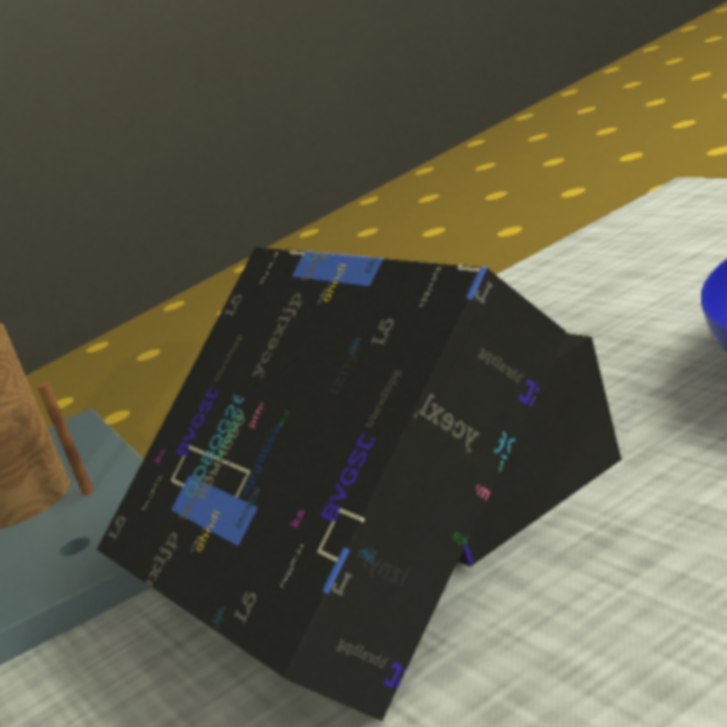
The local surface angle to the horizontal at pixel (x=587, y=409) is 90 degrees.
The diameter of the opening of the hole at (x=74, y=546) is 0.011 m.
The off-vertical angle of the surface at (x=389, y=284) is 53 degrees.
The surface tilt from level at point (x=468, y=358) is 90 degrees.
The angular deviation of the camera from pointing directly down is 69 degrees.
